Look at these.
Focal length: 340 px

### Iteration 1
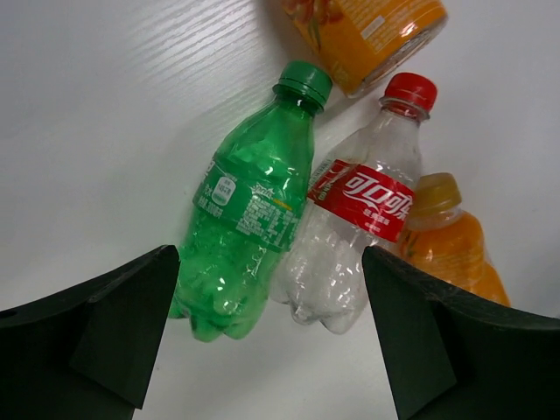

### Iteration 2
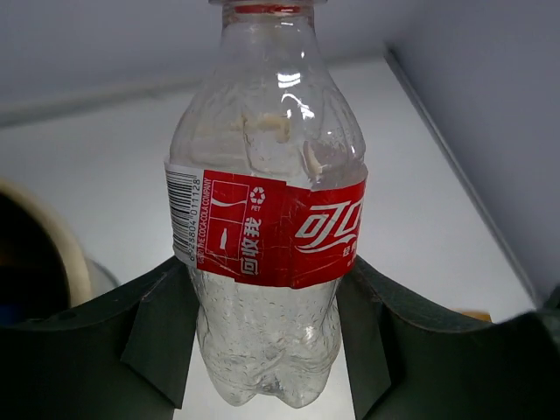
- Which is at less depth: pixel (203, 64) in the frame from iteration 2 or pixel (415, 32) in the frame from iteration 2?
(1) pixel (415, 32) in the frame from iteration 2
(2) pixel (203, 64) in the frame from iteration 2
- 2
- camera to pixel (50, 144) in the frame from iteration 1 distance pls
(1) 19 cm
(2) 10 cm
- 1
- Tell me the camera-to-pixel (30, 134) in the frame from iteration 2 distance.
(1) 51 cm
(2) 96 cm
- 1
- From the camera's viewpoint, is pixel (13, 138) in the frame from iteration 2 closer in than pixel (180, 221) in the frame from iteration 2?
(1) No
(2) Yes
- 1
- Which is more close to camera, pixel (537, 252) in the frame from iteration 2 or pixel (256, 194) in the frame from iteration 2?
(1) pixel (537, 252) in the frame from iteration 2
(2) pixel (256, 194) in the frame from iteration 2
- 2
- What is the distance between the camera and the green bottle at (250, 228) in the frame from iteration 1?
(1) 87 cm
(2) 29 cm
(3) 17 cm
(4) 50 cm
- 3
